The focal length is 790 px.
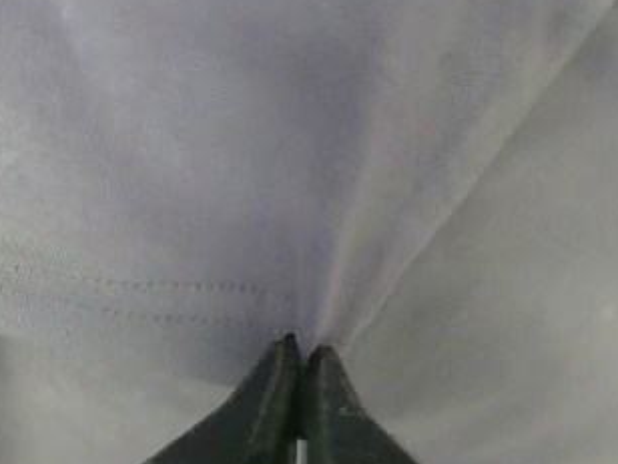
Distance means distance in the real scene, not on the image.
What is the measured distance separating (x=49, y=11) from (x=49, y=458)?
0.324 ft

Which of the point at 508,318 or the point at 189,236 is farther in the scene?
the point at 508,318

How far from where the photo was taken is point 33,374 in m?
0.175

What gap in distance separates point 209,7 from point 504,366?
112 mm

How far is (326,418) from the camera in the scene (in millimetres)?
103

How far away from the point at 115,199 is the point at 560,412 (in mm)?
127

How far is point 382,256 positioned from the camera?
0.165m

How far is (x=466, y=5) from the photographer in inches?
6.14

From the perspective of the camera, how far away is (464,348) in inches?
7.59

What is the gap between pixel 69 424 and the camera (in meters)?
0.180

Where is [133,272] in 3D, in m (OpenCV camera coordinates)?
(-0.036, 0.008, 0.163)

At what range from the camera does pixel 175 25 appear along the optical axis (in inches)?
6.05

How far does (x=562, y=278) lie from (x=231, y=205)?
8.4 centimetres

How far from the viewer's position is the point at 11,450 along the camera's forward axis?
6.99 inches

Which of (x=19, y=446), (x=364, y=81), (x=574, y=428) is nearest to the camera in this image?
(x=364, y=81)

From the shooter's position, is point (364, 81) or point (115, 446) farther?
point (115, 446)

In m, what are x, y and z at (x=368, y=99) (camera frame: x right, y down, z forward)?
(0.012, -0.026, 0.158)

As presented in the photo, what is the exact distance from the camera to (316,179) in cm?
16.2

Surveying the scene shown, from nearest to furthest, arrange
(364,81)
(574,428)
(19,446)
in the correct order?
(364,81), (19,446), (574,428)

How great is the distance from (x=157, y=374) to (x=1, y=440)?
0.039 meters

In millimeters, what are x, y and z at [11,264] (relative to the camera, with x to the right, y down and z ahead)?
(-60, 7, 159)

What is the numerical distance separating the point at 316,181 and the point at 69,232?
51 mm

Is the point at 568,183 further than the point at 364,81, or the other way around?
the point at 568,183
